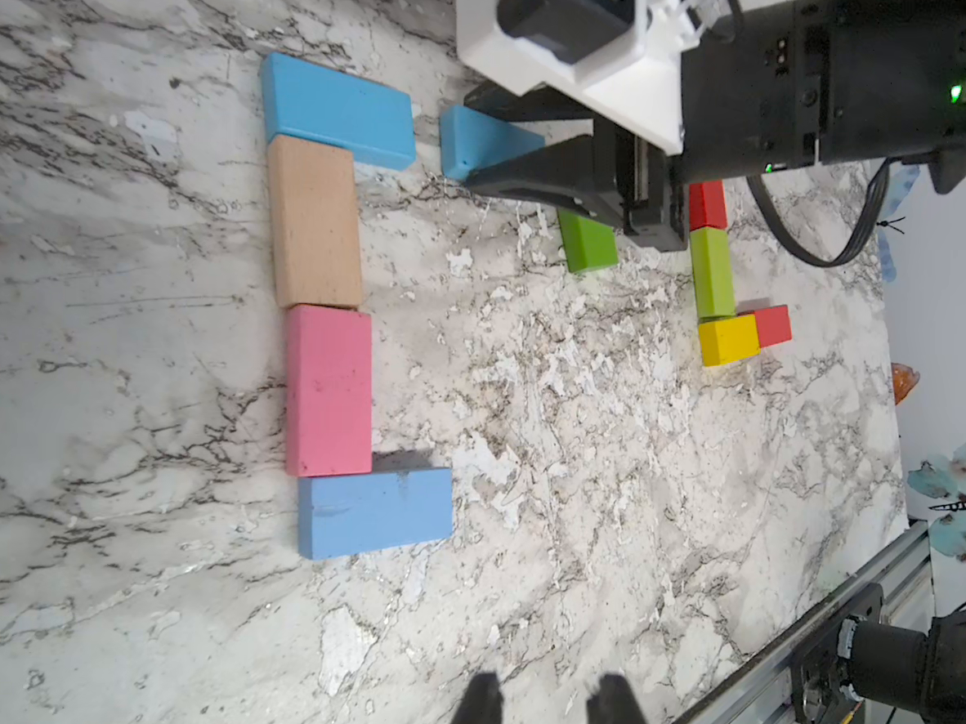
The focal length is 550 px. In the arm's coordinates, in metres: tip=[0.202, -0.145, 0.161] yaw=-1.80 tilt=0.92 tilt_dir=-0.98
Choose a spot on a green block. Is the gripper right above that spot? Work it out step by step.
Green block: at (707, 243)
Spot straight below the gripper: (273, 577)
Gap right in the image: about 0.275 m
Gap up in the image: about 0.190 m
Image right, in the arm's axes = (cos(yaw), sin(yaw)) = (cos(-1.80), sin(-1.80)) = (-0.227, -0.974)
Image up, in the arm's axes = (-sin(yaw), cos(yaw)) = (0.974, -0.227)
Move = gap right * image right + gap up * image up = 0.275 * (-0.227, -0.974) + 0.190 * (0.974, -0.227) = (0.123, -0.311) m
New position = tip + move = (0.202, -0.145) + (0.123, -0.311) = (0.325, -0.456) m
Distance to move = sqrt(0.123^2 + (-0.311)^2) = 0.334 m
Lined up (within 0.02 m)? 0.334 >= 0.02, so no
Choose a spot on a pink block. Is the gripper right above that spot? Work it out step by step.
Pink block: at (325, 335)
Spot straight below the gripper: (273, 577)
Gap right in the image: about 0.007 m
Gap up in the image: about 0.085 m
Image right, in the arm's axes = (cos(yaw), sin(yaw)) = (cos(-1.80), sin(-1.80)) = (-0.227, -0.974)
Image up, in the arm's axes = (-sin(yaw), cos(yaw)) = (0.974, -0.227)
Move = gap right * image right + gap up * image up = 0.007 * (-0.227, -0.974) + 0.085 * (0.974, -0.227) = (0.081, -0.026) m
New position = tip + move = (0.202, -0.145) + (0.081, -0.026) = (0.283, -0.171) m
Distance to move = sqrt(0.081^2 + (-0.026)^2) = 0.085 m
Lined up (within 0.02 m)? 0.085 >= 0.02, so no
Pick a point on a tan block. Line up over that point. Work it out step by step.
Tan block: at (315, 208)
Spot straight below the gripper: (273, 577)
Gap right in the image: about 0.001 m
Gap up in the image: about 0.132 m
Image right, in the arm's axes = (cos(yaw), sin(yaw)) = (cos(-1.80), sin(-1.80)) = (-0.227, -0.974)
Image up, in the arm's axes = (-sin(yaw), cos(yaw)) = (0.974, -0.227)
Move = gap right * image right + gap up * image up = 0.001 * (-0.227, -0.974) + 0.132 * (0.974, -0.227) = (0.128, -0.031) m
New position = tip + move = (0.202, -0.145) + (0.128, -0.031) = (0.330, -0.176) m
Distance to move = sqrt(0.128^2 + (-0.031)^2) = 0.132 m
Lined up to begin with (within 0.02 m)? 0.132 >= 0.02, so no
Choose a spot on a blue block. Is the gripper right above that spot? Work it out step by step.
Blue block: at (331, 106)
Spot straight below the gripper: (273, 577)
Gap right in the image: about 0.004 m
Gap up in the image: about 0.172 m
Image right, in the arm's axes = (cos(yaw), sin(yaw)) = (cos(-1.80), sin(-1.80)) = (-0.227, -0.974)
Image up, in the arm's axes = (-sin(yaw), cos(yaw)) = (0.974, -0.227)
Move = gap right * image right + gap up * image up = 0.004 * (-0.227, -0.974) + 0.172 * (0.974, -0.227) = (0.167, -0.043) m
New position = tip + move = (0.202, -0.145) + (0.167, -0.043) = (0.369, -0.188) m
Distance to move = sqrt(0.167^2 + (-0.043)^2) = 0.172 m
Lined up (within 0.02 m)? 0.172 >= 0.02, so no
